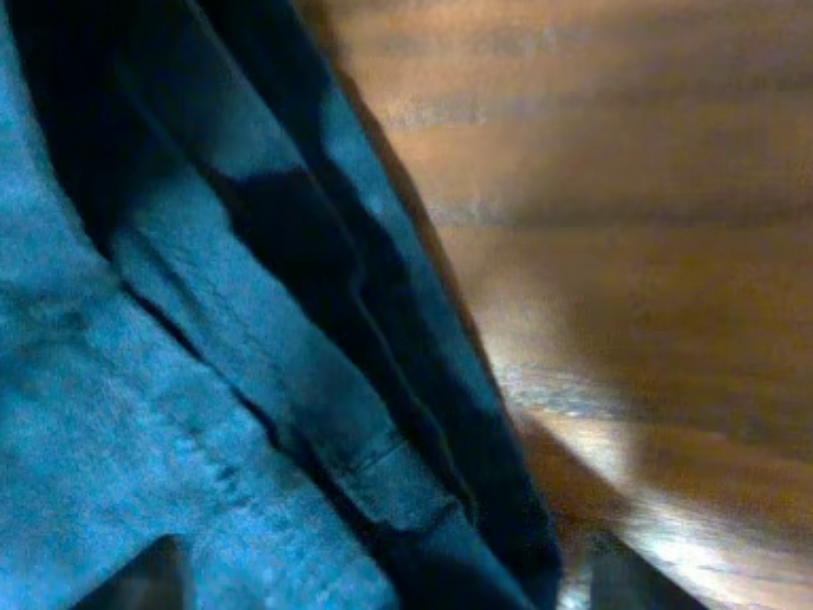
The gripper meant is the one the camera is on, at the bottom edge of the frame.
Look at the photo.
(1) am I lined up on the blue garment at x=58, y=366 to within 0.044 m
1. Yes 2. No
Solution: 2. No
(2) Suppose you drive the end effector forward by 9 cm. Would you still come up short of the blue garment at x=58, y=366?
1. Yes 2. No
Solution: 2. No
